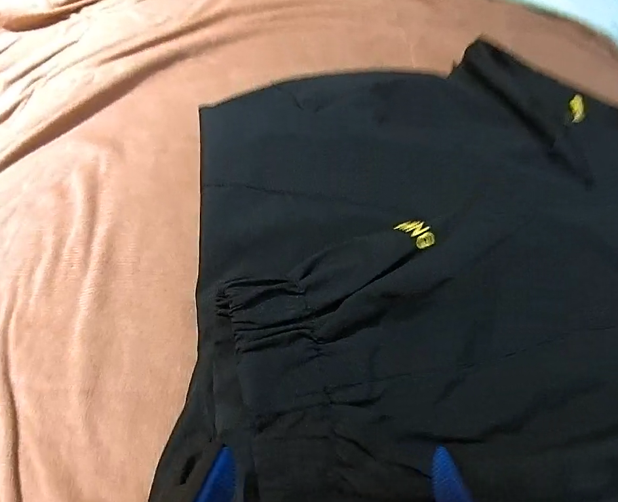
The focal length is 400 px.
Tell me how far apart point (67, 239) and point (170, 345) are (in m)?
0.104

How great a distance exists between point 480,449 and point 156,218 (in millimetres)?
199

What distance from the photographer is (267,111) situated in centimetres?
24.3

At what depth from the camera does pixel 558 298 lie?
0.541 ft

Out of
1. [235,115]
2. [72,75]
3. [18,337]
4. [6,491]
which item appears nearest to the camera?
[6,491]

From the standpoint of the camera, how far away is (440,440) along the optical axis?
137 millimetres

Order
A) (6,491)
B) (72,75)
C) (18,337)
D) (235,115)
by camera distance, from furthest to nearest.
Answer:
1. (72,75)
2. (235,115)
3. (18,337)
4. (6,491)

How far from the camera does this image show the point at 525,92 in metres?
0.267

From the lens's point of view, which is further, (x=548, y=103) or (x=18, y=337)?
(x=548, y=103)

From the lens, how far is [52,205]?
0.226 m

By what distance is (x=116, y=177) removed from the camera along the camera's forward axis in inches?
9.32

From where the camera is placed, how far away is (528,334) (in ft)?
0.507

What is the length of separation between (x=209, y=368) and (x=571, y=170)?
261 millimetres

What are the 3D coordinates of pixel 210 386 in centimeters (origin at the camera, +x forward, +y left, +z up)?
(15.1, 4.0, -5.3)

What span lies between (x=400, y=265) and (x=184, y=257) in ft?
0.350

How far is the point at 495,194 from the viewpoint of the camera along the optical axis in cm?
20.3

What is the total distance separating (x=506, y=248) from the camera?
7.04 inches

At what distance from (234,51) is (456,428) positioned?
341mm

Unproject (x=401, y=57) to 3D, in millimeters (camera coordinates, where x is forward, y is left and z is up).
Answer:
(331, -79, 180)

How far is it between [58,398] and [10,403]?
0.106 feet

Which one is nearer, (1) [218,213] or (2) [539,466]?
(2) [539,466]

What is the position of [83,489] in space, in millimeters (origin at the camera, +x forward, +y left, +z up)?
(130, 100, -95)

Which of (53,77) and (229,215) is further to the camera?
(53,77)
